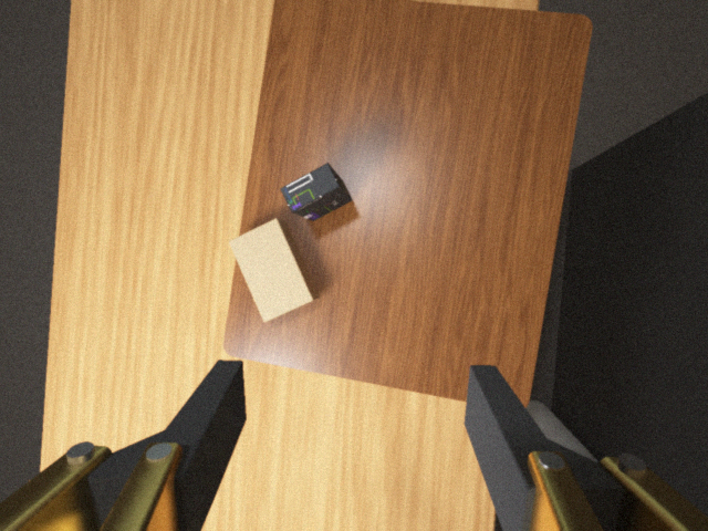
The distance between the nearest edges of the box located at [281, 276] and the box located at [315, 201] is 26 millimeters.
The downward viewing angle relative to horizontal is 83 deg.
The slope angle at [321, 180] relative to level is 0 deg.
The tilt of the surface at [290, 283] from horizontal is 0 deg.
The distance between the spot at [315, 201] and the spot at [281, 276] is 89 millimeters.
